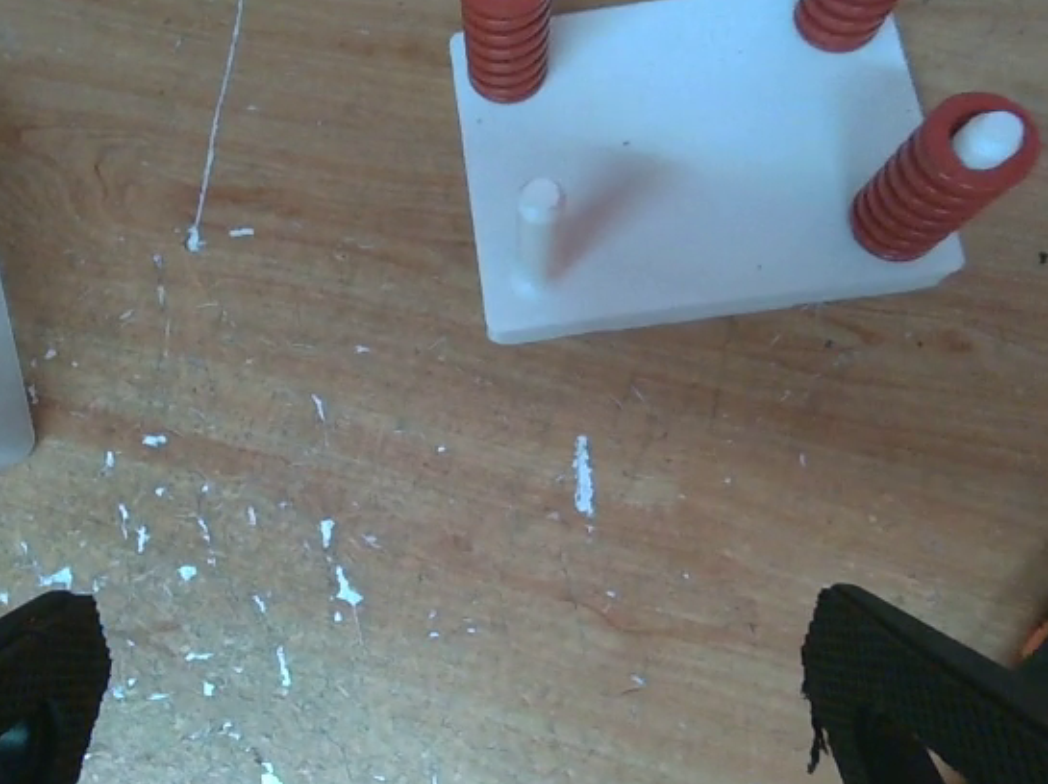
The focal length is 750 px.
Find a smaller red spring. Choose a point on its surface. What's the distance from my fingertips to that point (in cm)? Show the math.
Where the fingertips would meet: at (454, 624), depth ≈ 9.6 cm
Smaller red spring: at (502, 24), depth ≈ 23.2 cm
Forward = object depth − fingertip depth = 23.2 − 9.6 = 13.6 cm
Right of the fingertips ≈ 1.6 cm
Down from the fingertips ≈ -14.0 cm
Total distance = √(forward² + right² + down²) = √(13.6² + 1.6² + (-14.0)²) = 19.6 cm
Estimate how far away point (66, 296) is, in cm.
29.0
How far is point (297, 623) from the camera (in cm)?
25.4
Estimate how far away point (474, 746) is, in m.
0.240
